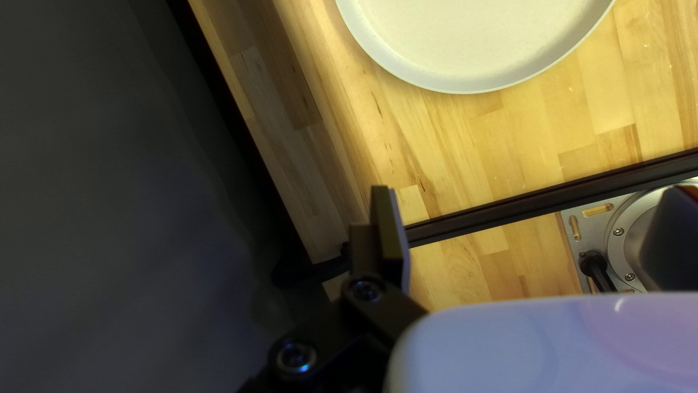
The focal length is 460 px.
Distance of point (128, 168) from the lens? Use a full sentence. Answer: The distance from the camera to point (128, 168) is 45.3 centimetres.
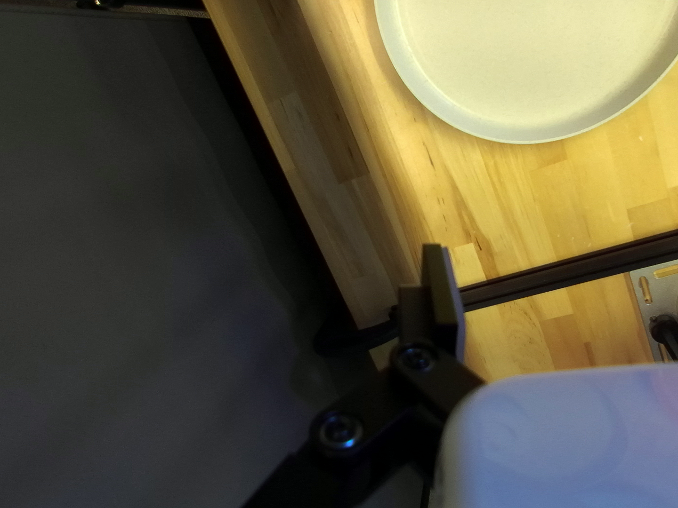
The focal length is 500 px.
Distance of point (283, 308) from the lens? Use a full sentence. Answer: The distance from the camera to point (283, 308) is 58.6 centimetres.
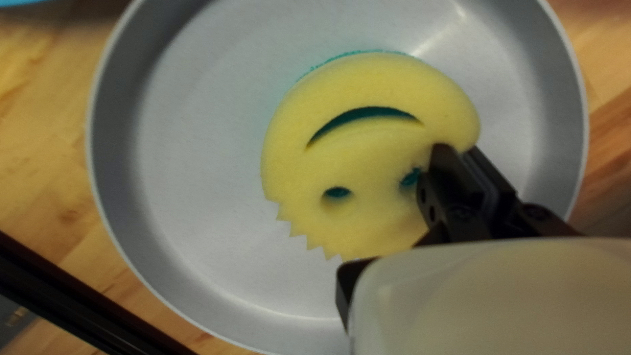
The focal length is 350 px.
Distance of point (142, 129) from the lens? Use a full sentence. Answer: The distance from the camera to point (142, 129) is 18.2 centimetres.
